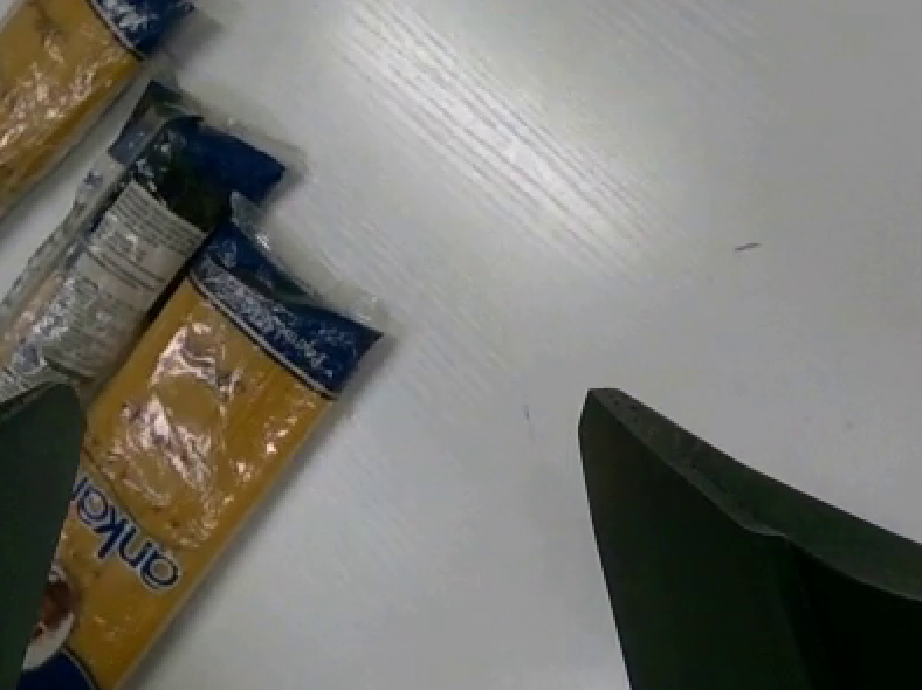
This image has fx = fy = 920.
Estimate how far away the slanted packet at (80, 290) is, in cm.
39.9
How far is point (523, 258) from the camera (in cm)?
34.6
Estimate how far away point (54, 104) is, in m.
0.403
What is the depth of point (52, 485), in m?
0.138
